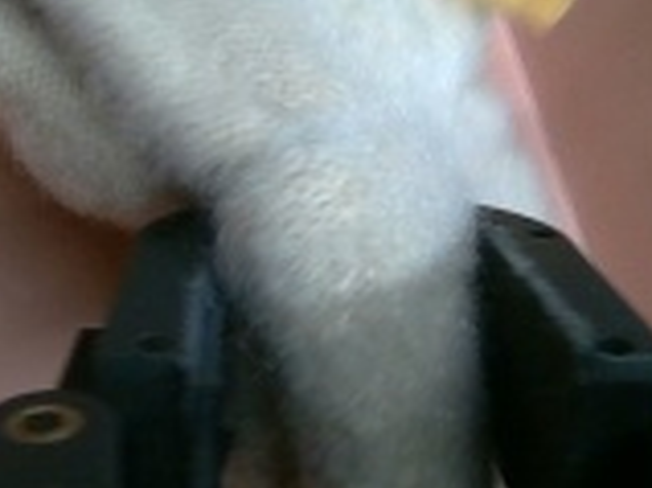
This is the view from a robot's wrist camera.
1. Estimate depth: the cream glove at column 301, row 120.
approximately 8.8 centimetres
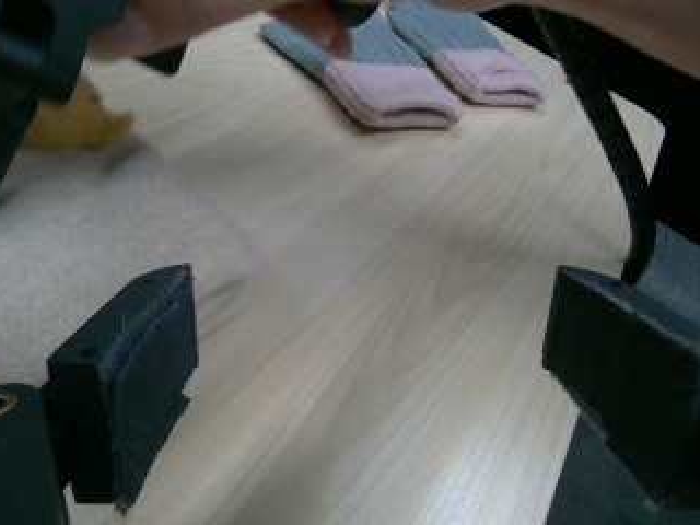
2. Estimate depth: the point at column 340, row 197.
approximately 23.2 centimetres
